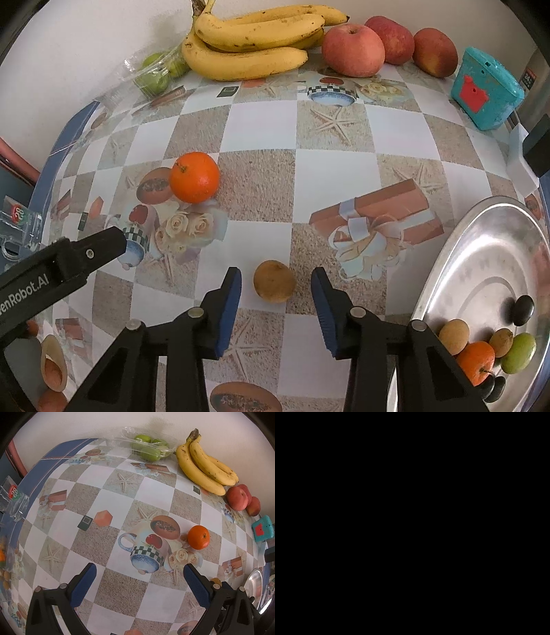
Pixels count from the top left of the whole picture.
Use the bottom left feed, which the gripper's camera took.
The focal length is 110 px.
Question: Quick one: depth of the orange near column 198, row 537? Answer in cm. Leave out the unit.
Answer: 14.2

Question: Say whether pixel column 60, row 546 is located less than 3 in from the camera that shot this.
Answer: No

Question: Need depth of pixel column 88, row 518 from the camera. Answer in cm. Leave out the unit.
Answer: 16.3

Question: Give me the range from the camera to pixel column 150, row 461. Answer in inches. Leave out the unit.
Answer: 8.9

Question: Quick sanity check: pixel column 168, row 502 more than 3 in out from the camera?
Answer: Yes

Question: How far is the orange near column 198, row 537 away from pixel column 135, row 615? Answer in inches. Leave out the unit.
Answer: 6.1

